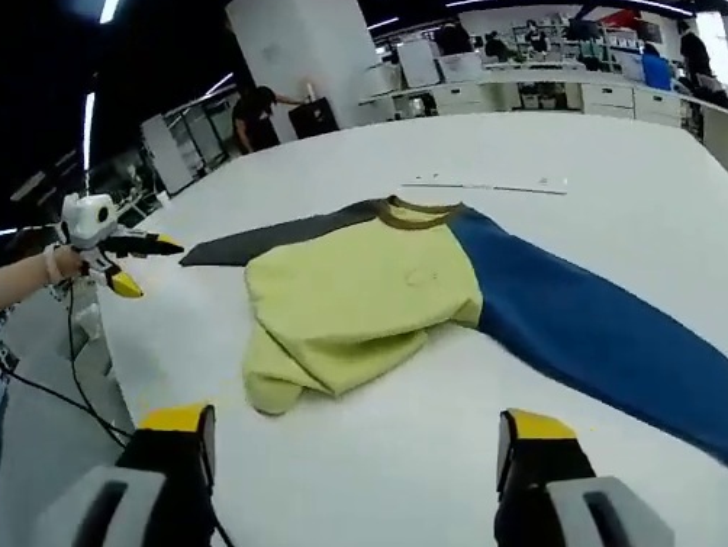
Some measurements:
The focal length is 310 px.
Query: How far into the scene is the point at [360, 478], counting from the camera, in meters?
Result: 0.180
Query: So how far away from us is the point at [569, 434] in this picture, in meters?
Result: 0.073
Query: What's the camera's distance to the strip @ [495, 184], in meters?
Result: 0.452
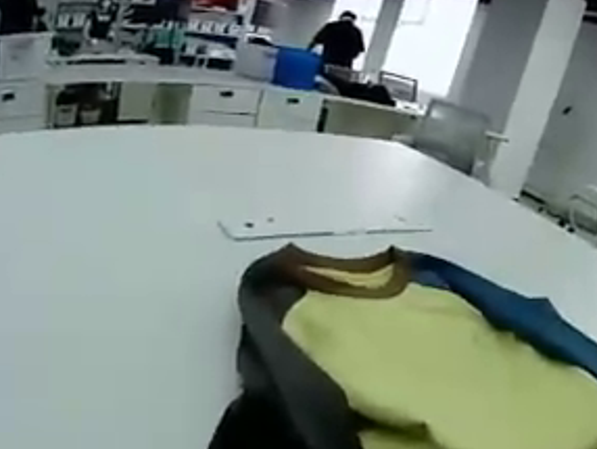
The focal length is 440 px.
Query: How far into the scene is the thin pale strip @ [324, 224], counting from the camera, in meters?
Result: 0.548
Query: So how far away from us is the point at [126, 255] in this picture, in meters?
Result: 0.399
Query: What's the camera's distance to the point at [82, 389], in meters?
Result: 0.237
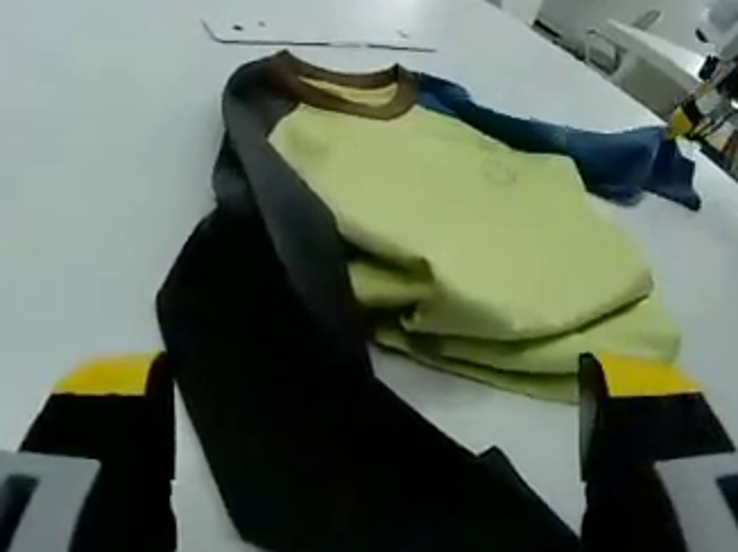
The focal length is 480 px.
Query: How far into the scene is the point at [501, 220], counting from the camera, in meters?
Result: 0.299
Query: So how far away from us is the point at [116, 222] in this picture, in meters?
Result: 0.217
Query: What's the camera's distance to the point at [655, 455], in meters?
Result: 0.073
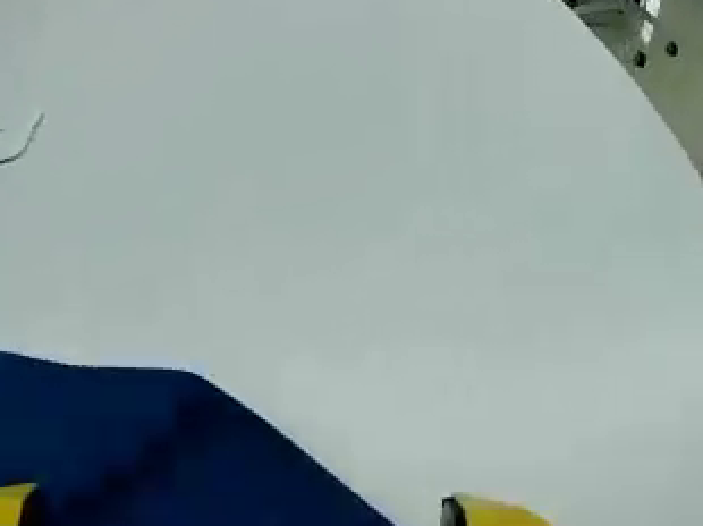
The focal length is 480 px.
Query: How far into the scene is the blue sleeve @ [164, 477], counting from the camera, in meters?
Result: 0.153
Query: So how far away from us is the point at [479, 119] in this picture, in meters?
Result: 0.259
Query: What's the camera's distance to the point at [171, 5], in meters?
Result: 0.387
